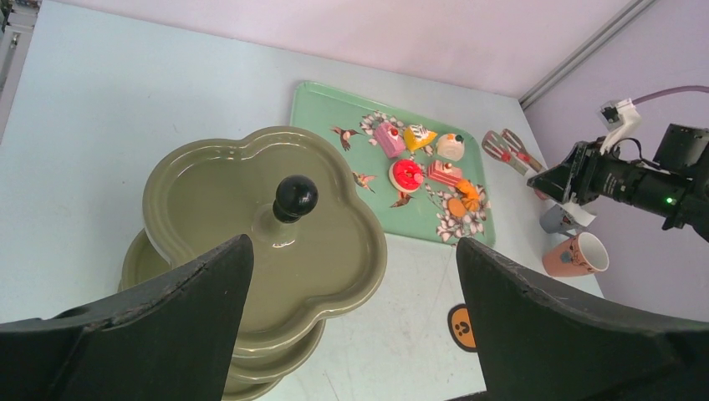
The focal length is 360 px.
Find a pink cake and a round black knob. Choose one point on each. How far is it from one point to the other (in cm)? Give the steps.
Pink cake: at (387, 134), depth: about 71.8 cm
Round black knob: at (296, 191), depth: about 24.5 cm
Difference in the image plane: about 16.4 cm
Depth difference = 71.8 - 24.5 = 47.3 cm
Total distance = sqrt(difference in the image plane^2 + depth difference^2) = sqrt(16.4^2 + 47.3^2) = 50.1 cm
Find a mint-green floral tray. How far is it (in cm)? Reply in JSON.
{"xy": [331, 110], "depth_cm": 73.3}
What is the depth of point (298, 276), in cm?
29.2
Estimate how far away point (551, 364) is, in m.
0.079
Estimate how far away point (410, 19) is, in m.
0.753
